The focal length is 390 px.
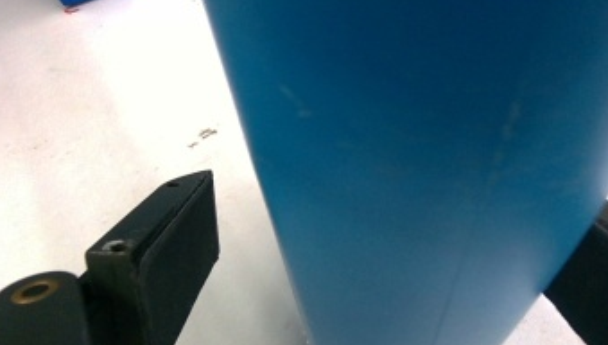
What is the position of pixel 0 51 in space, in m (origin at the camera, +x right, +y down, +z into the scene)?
(-0.205, -0.082, 0.277)

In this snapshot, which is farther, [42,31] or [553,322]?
[42,31]

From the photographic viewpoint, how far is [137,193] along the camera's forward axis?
0.613 feet

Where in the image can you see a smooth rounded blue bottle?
[452, 135]

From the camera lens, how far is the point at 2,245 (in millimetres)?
177

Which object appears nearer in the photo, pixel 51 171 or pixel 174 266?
pixel 174 266

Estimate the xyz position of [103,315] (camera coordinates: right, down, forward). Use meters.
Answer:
(-0.033, 0.024, 0.067)

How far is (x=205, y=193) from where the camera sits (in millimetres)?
94

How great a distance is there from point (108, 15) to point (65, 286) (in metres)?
0.286

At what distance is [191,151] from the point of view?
0.200 meters

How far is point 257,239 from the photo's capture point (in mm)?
164

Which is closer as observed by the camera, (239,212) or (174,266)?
(174,266)

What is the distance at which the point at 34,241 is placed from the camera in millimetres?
176

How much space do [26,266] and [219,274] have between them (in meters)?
0.083

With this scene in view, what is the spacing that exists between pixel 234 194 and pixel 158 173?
4.1 cm

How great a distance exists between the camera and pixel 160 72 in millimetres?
244

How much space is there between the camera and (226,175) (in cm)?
18.8

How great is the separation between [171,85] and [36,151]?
7.7 centimetres
